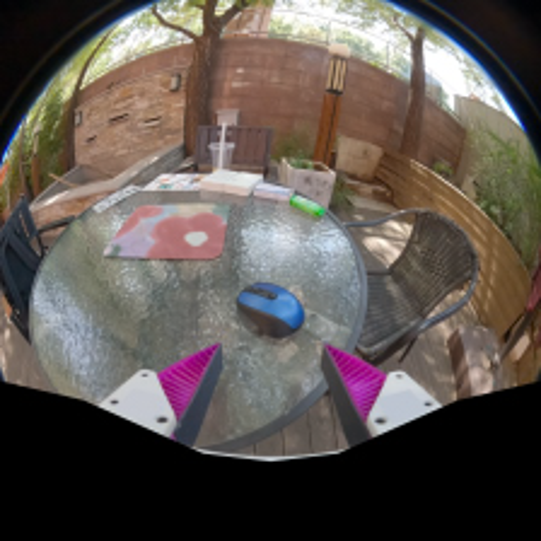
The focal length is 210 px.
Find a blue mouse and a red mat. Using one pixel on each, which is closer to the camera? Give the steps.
Blue mouse: at (271, 307), depth: about 25.5 cm
Red mat: at (167, 233), depth: about 38.9 cm
Compare the depths: 25.5 < 38.9
Answer: blue mouse
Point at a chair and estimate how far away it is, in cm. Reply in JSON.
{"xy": [431, 262], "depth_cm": 71.6}
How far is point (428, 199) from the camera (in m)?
2.011
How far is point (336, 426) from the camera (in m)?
0.749
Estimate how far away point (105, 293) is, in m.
0.261
